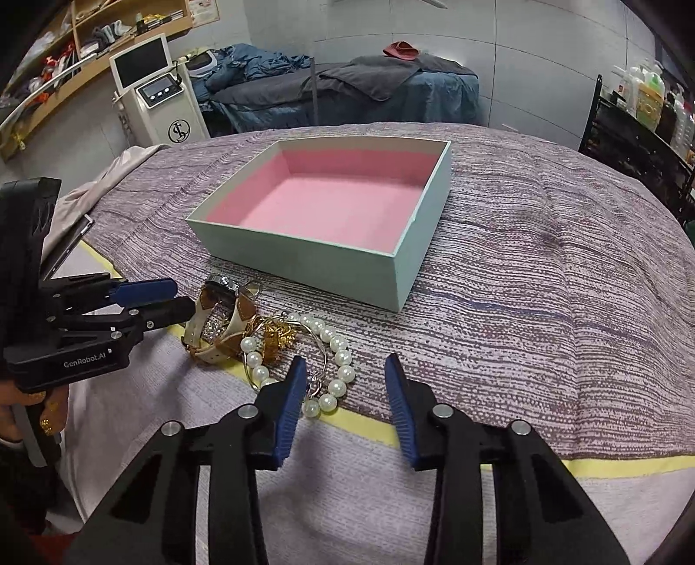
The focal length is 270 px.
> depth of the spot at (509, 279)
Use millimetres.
155 millimetres
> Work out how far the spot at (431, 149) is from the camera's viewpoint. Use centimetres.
20.0 centimetres
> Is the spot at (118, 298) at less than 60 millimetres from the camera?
no
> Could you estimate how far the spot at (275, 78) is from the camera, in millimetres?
1080 millimetres
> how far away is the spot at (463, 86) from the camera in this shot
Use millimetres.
667 millimetres
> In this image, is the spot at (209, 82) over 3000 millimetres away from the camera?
no
